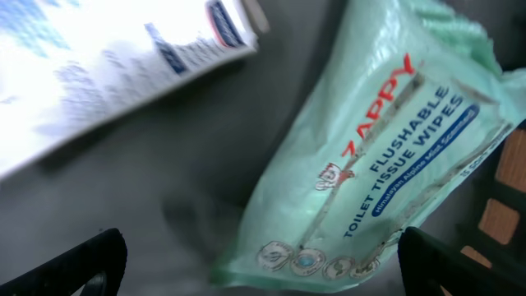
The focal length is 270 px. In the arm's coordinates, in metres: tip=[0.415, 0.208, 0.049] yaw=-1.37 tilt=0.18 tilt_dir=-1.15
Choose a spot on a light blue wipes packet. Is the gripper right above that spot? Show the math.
Light blue wipes packet: pixel (415, 106)
Going straight down, the gripper lands at: (260, 240)
Offset right in the image ~ 0.050 m
Offset up in the image ~ 0.048 m
Image right, in the arm's axes = (cos(yaw), sin(yaw)) = (cos(-1.37), sin(-1.37)) = (0.199, -0.980)
Image up, in the arm's axes = (-sin(yaw), cos(yaw)) = (0.980, 0.199)
Move = offset right * image right + offset up * image up = 0.050 * (0.199, -0.980) + 0.048 * (0.980, 0.199) = (0.057, -0.039) m
Target = tip + move = (0.415, 0.208) + (0.057, -0.039) = (0.472, 0.169) m
Distance to move = sqrt(0.057**2 + (-0.039)**2) = 0.069 m
Lined up (within 0.02 m)? 0.069 >= 0.02, so no
